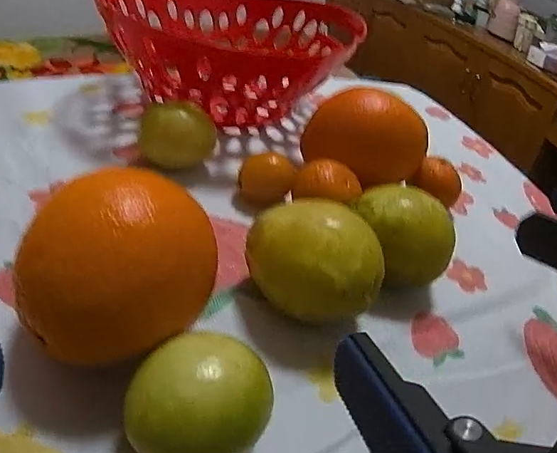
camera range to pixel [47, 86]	0.374 metres.
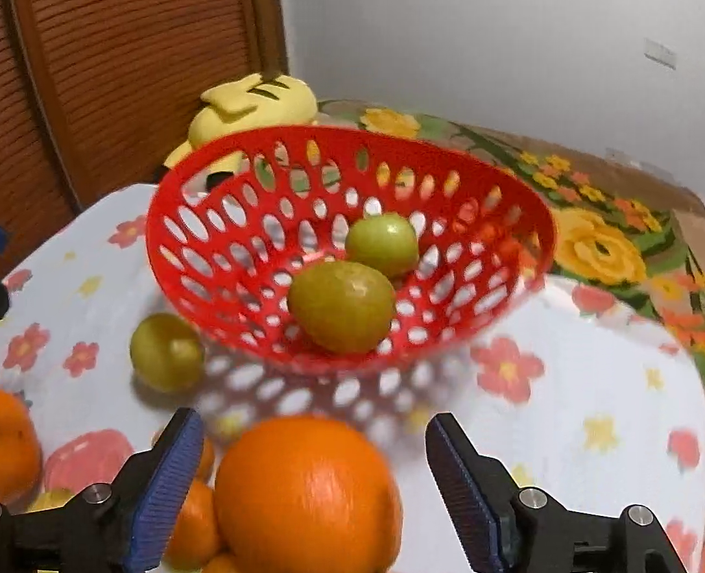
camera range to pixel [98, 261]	0.343 metres.
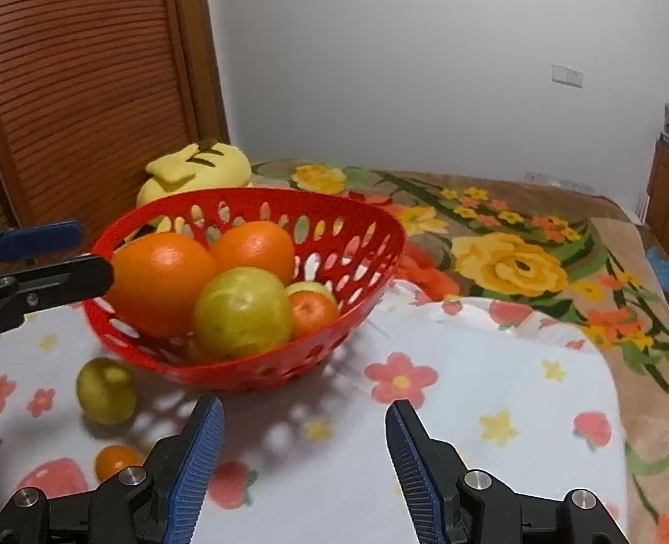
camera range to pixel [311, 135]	2.124 metres.
